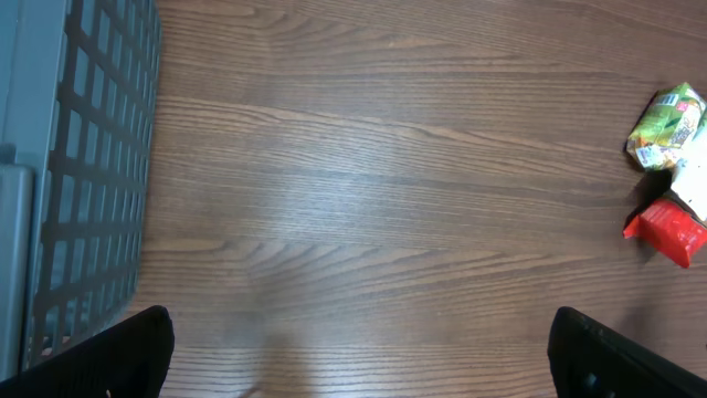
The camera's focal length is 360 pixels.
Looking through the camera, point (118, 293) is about 307 millimeters away.
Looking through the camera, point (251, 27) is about 436 millimeters away.
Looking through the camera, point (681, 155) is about 505 millimeters away.
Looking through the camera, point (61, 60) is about 172 millimeters away.
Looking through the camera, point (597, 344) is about 73 millimeters away.
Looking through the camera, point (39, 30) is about 165 millimeters away.
